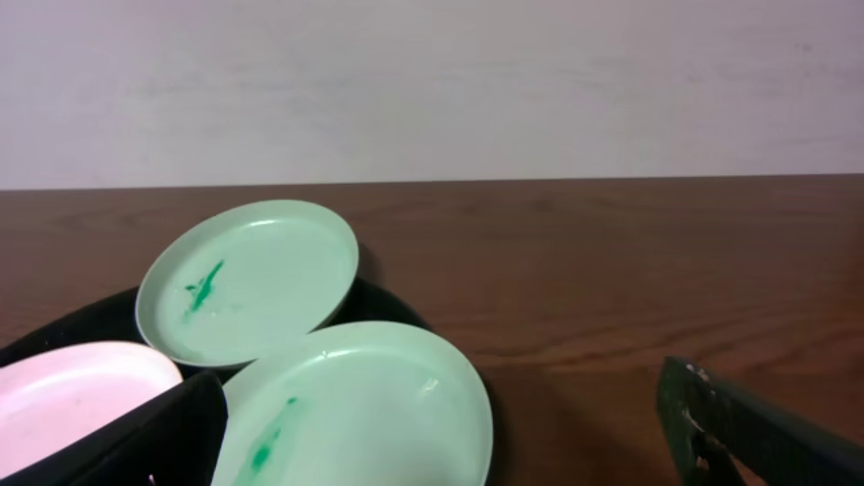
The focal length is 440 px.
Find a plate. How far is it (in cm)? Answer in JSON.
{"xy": [247, 282], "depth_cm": 38.3}
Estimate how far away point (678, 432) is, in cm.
8.7
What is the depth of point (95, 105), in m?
0.592
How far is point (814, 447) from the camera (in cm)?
5.8
